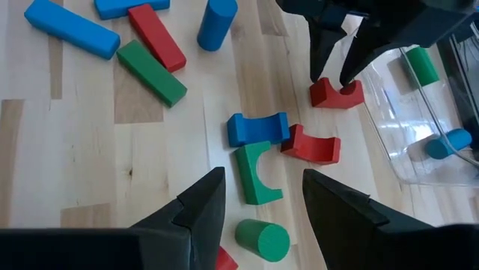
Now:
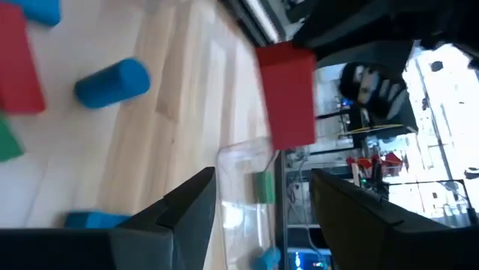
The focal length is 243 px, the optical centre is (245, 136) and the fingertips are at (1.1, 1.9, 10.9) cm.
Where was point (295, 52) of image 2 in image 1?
out of view
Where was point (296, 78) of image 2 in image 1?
out of view
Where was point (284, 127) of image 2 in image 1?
out of view
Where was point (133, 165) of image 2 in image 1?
[260, 82]
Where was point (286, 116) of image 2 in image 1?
out of view
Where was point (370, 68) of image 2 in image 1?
out of view
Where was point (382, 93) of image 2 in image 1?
out of view
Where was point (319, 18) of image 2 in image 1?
out of view
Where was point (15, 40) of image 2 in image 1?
[154, 25]
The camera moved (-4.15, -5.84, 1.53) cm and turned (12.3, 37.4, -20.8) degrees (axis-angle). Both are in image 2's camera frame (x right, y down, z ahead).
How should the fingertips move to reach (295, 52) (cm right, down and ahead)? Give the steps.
Match in image 1: out of view, so can't triangulate
Depth ≈ 13.2 cm
Right of the camera = (x - centre x) * depth / focal length = (295 - 245) * 13.2 / 243 = 2.7 cm
Down from the camera = (y - centre y) * depth / focal length = (52 - 136) * 13.2 / 243 = -4.6 cm
Offset = (right, down, depth) - fingertips = (2.7, -4.6, 13.2) - (1.1, 1.9, 10.9) = (1.6, -6.5, 2.3) cm
Is that point where the fingertips would close? no
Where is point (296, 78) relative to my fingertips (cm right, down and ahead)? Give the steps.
Match in image 1: out of view, so can't triangulate
Depth ≈ 13.1 cm
Right of the camera = (x - centre x) * depth / focal length = (296 - 245) * 13.1 / 243 = 2.7 cm
Down from the camera = (y - centre y) * depth / focal length = (78 - 136) * 13.1 / 243 = -3.1 cm
Offset = (right, down, depth) - fingertips = (2.7, -3.1, 13.1) - (1.1, 1.9, 10.9) = (1.6, -5.0, 2.2) cm
Is that point where the fingertips would close? no
